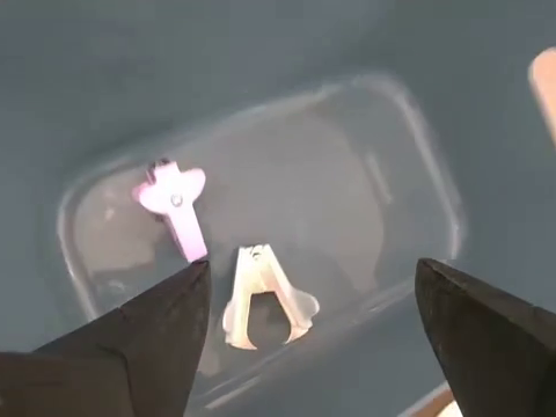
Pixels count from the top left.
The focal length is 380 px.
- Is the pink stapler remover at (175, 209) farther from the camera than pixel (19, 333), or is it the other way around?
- the pink stapler remover at (175, 209)
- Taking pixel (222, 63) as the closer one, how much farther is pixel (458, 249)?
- roughly 3.1 inches
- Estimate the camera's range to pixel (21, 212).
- roughly 6.7 inches
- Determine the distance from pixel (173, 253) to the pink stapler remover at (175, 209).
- roughly 1.4 inches
